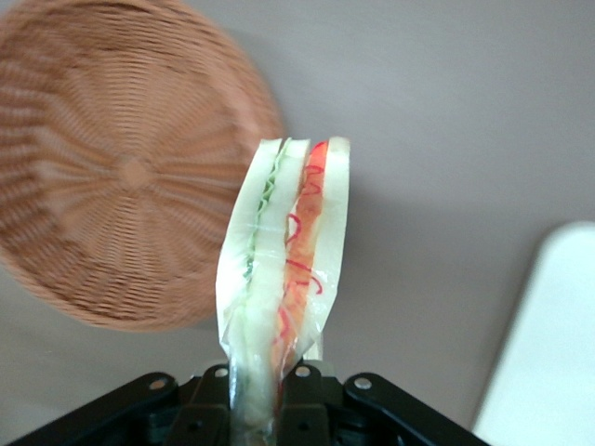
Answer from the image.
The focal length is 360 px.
Input: distance from the basket at pixel (x=112, y=177) to the point at (x=34, y=41)?
Output: 12.3 cm
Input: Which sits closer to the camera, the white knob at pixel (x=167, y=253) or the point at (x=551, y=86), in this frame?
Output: can't see any white knob
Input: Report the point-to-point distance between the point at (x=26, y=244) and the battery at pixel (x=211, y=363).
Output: not in frame
Input: Where along the depth axis is the point at (x=167, y=166), counting from the camera?
Output: 33.7 cm
